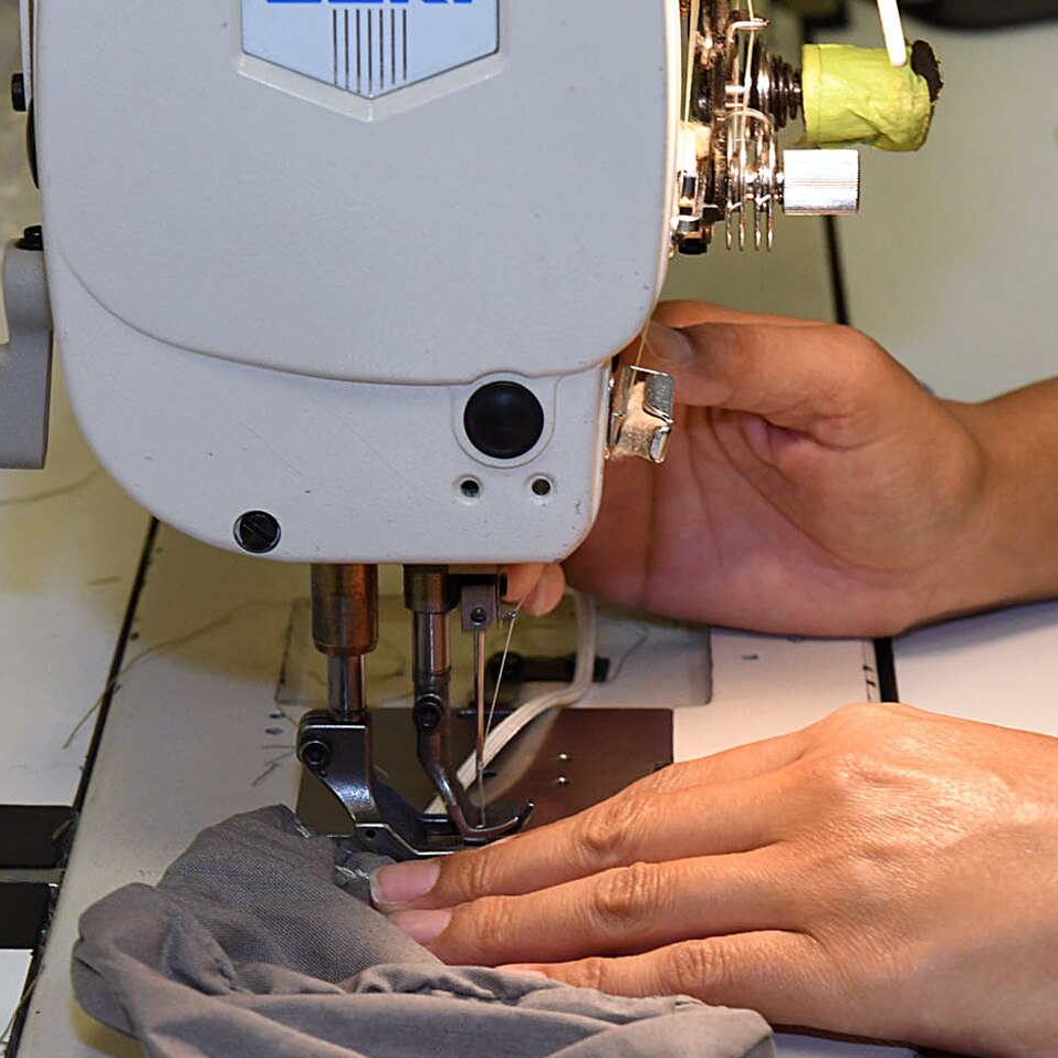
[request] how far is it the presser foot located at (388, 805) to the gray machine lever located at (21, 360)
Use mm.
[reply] As the crow flies, the presser foot located at (388, 805) to the gray machine lever located at (21, 360) is 122 mm.
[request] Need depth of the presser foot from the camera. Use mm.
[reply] Measured from the camera, the presser foot is 722 mm away.
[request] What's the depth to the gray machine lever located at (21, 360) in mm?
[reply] The gray machine lever located at (21, 360) sits 682 mm from the camera.
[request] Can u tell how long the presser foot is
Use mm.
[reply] At full length, the presser foot measures close to 48 mm.
